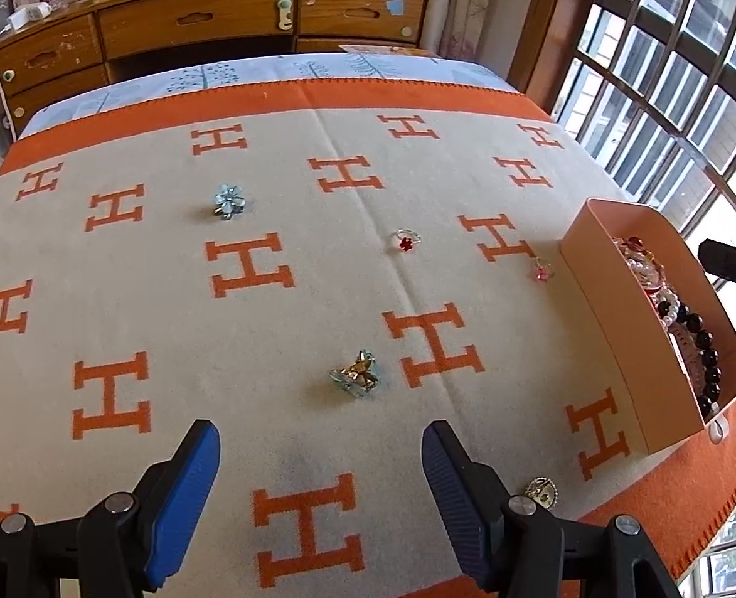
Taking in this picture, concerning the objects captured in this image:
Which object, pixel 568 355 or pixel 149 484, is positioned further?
pixel 568 355

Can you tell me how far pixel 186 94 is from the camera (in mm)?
340

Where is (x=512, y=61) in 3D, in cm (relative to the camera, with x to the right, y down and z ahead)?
(38.4, -60.3, 79.7)

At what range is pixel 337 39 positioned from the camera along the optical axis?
0.848m

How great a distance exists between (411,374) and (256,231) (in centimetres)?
12.9

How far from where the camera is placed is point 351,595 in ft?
0.420

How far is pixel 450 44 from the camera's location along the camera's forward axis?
902mm

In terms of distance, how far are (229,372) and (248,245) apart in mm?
84

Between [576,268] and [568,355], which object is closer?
[568,355]

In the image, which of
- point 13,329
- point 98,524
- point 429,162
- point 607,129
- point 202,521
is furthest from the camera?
point 607,129

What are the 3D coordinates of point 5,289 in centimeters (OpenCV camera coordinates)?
(-24.5, -1.3, 17.7)

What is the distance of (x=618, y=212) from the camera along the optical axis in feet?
0.876

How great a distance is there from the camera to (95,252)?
0.206 meters

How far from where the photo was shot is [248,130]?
0.998 feet

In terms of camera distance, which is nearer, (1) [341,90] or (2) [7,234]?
(2) [7,234]

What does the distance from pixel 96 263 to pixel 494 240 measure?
27.0cm

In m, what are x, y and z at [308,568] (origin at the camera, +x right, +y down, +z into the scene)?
(-0.022, 0.113, 0.132)

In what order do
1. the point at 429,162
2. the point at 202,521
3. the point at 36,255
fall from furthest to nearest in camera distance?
the point at 429,162
the point at 36,255
the point at 202,521

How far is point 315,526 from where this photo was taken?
0.144 meters

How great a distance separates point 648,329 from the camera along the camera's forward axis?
195 millimetres

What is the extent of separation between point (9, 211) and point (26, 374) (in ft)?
0.589

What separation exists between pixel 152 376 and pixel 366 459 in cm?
11.3

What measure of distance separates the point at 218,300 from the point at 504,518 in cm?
18.0
